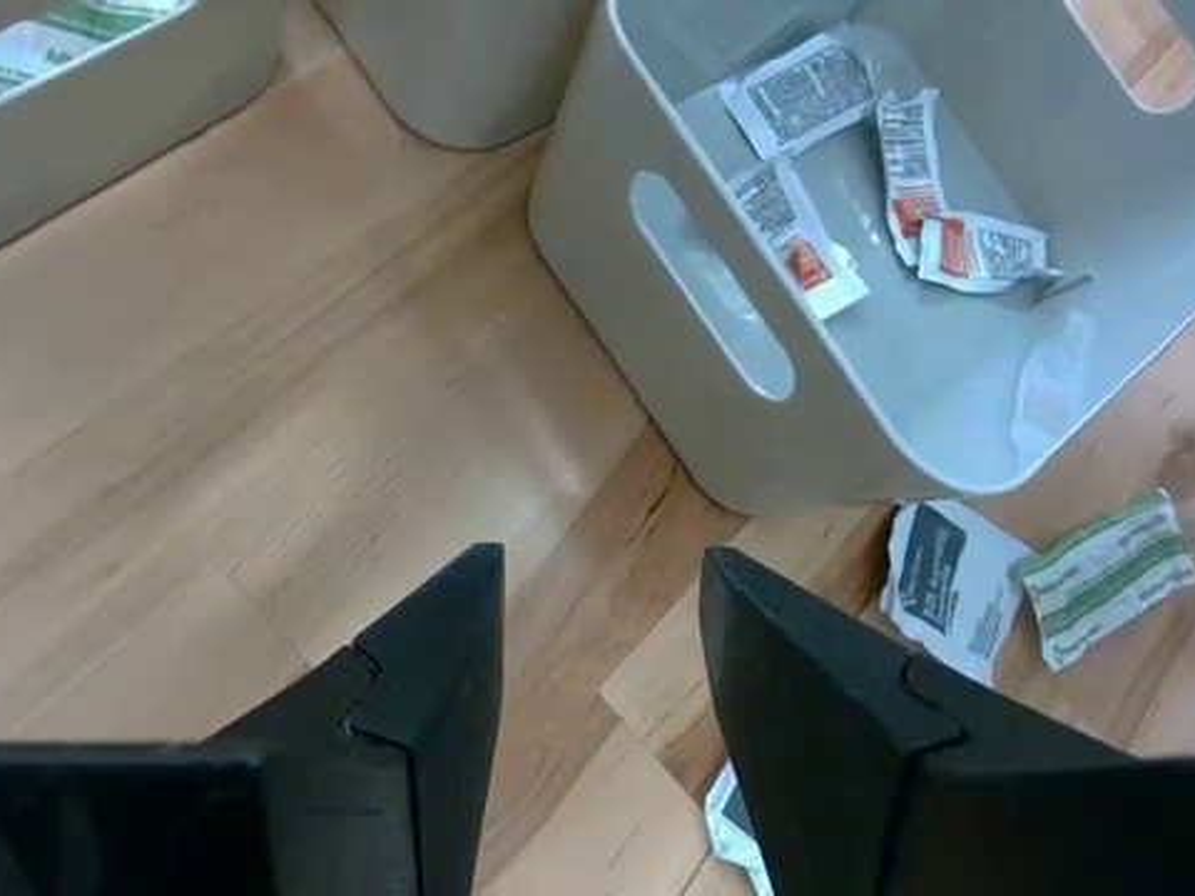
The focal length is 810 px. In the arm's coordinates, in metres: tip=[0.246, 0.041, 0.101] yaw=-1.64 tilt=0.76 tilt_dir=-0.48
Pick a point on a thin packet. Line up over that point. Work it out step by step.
Thin packet: pixel (805, 95)
Going straight down, the gripper lands at: (431, 657)
Error right in the picture ≈ 0.116 m
Error up in the picture ≈ 0.187 m
Picture right, in the arm's axes = (cos(yaw), sin(yaw)) = (cos(-1.64), sin(-1.64)) = (-0.069, -0.998)
Picture up, in the arm's axes = (-sin(yaw), cos(yaw)) = (0.998, -0.069)
Move = error right × picture right + error up × picture up = 0.116 × (-0.069, -0.998) + 0.187 × (0.998, -0.069) = (0.179, -0.129) m
New position = tip + move = (0.246, 0.041) + (0.179, -0.129) = (0.425, -0.088) m
Distance to move = √(0.179² + (-0.129)²) = 0.221 m
Lined up before the move (within 0.02 m)? 0.221 ≥ 0.02, so no
